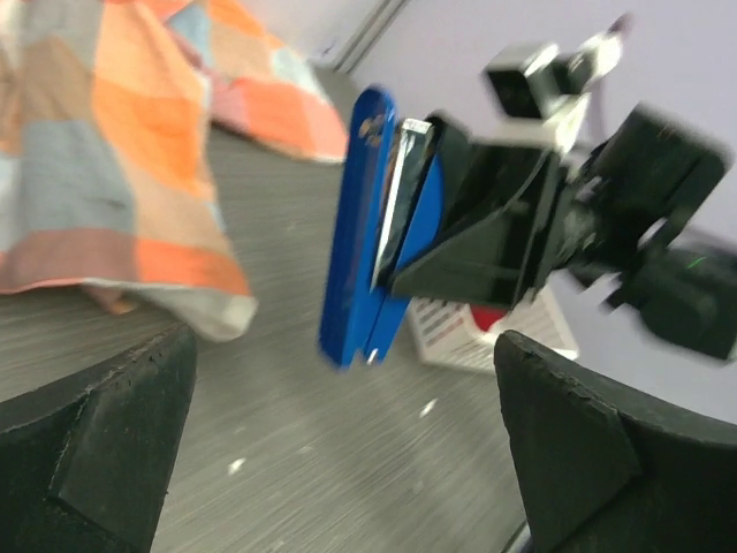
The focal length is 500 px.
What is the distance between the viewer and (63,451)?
77mm

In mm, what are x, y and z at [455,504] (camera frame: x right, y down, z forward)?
(84, 221, 484)

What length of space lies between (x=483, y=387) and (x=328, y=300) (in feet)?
1.30

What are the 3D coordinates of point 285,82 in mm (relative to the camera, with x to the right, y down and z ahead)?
(-115, -265, 675)

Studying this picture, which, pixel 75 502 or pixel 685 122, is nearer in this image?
pixel 75 502

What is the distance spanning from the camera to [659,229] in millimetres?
332

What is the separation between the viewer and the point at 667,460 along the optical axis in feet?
0.23

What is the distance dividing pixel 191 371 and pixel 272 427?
10.90 inches

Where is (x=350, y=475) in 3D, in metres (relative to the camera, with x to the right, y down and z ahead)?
(-0.016, 0.170, 0.424)

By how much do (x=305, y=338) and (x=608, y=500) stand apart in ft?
1.34

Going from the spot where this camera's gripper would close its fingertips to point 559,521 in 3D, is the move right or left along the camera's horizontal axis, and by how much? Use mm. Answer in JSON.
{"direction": "right", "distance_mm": 47}

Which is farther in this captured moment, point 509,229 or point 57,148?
point 57,148

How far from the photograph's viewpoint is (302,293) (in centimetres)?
50.9

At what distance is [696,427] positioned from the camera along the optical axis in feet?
0.24

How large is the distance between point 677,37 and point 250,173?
53.6cm

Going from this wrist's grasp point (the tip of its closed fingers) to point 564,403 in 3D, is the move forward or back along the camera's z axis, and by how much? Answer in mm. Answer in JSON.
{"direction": "back", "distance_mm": 49}

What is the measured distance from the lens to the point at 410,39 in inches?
32.24

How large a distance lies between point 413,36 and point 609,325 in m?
0.54

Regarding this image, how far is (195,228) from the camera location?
1.234 ft

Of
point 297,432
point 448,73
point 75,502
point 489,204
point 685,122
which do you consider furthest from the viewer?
point 448,73

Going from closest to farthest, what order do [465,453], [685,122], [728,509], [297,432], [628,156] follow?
[728,509] → [628,156] → [297,432] → [465,453] → [685,122]

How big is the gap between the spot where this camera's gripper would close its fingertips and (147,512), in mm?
67

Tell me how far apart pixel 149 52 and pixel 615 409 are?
514mm

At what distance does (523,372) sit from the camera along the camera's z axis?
0.404 ft

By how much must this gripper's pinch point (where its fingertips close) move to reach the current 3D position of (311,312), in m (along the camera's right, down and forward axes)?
(-0.050, 0.018, 0.353)

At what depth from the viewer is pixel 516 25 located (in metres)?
0.72

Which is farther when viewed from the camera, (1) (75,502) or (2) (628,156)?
(2) (628,156)
